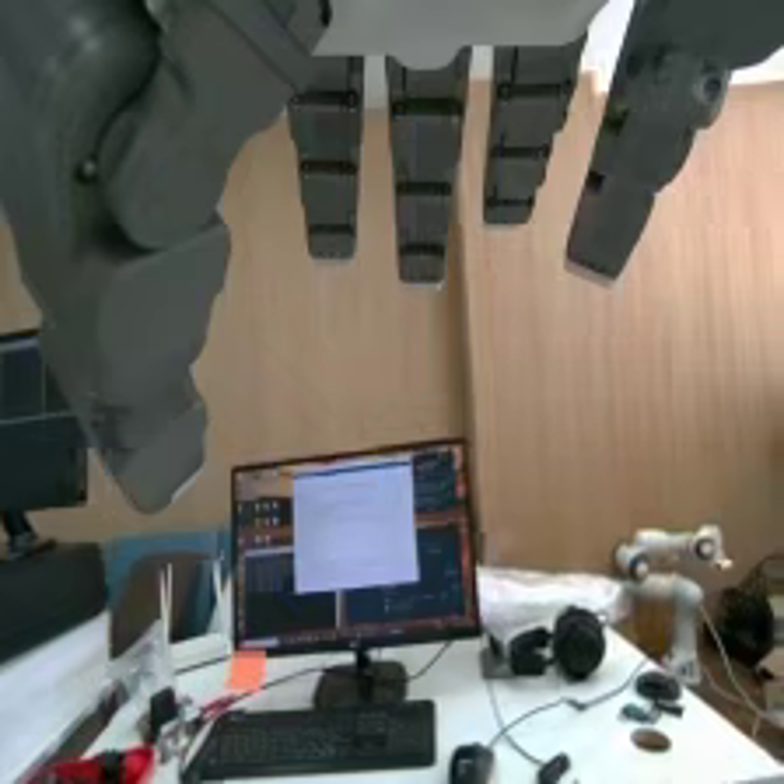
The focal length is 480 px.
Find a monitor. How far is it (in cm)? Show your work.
Pixel: (306, 582)
Opposite edges: (235, 562), (473, 551)
Span in pixels = sqrt((473 - 235)**2 + (562 - 551)**2) = 238 px
Real span ~ 52.8 cm
Depth = focal length * real span / span in pixels = 480 * 52.8 / 238 = 106.5 cm
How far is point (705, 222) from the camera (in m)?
2.74
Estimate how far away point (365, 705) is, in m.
0.95
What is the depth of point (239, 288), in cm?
262.7
